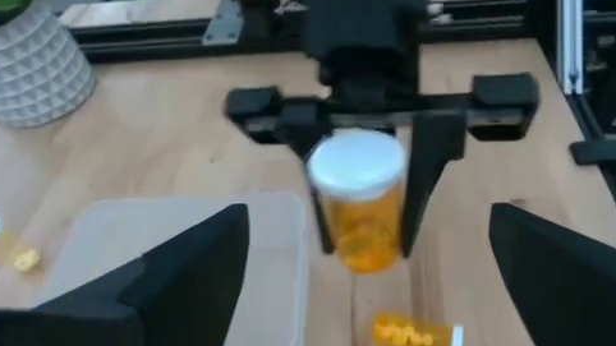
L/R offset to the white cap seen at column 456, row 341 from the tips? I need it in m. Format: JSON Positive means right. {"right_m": 0.072}
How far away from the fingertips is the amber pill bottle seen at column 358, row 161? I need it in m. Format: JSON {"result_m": 0.084}
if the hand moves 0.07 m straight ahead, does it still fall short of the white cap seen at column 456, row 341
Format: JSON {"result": true}
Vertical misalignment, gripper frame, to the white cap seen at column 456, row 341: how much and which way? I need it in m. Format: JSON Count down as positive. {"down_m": 0.160}
